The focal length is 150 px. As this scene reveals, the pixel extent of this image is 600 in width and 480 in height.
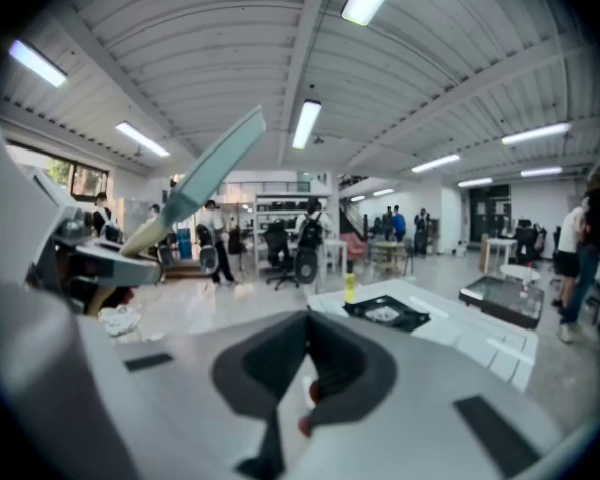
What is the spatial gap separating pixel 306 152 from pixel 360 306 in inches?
148.54

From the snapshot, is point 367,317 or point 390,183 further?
point 390,183

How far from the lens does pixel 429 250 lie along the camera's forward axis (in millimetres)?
4139

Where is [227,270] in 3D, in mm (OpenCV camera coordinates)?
(-1386, 571, 2750)

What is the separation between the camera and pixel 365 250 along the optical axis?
149.61 inches

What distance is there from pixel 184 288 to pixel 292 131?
353.8 centimetres

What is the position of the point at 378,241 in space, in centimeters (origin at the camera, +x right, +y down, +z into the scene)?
(197.9, 4.2, 356.1)

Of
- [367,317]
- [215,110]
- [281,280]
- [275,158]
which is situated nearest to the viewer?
[367,317]

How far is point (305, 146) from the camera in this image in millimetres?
3150

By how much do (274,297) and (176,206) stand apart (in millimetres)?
2438

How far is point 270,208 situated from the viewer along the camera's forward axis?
353.1 centimetres

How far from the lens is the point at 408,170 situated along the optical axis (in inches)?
158.55

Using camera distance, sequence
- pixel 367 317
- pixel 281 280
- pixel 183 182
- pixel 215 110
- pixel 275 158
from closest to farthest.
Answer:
pixel 183 182
pixel 367 317
pixel 215 110
pixel 281 280
pixel 275 158

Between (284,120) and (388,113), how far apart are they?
5.472 ft

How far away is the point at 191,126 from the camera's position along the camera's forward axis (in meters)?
1.950

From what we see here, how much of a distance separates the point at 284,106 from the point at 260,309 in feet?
9.345

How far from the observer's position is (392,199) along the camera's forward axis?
530.8cm

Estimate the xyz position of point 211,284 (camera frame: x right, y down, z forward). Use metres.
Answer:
(-1.830, 0.908, 2.856)

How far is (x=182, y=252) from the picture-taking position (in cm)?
455.6

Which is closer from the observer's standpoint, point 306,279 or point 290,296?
point 306,279

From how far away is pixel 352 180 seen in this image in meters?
5.231

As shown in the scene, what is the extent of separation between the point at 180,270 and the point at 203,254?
167.2 cm

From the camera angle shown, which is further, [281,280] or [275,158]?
[275,158]
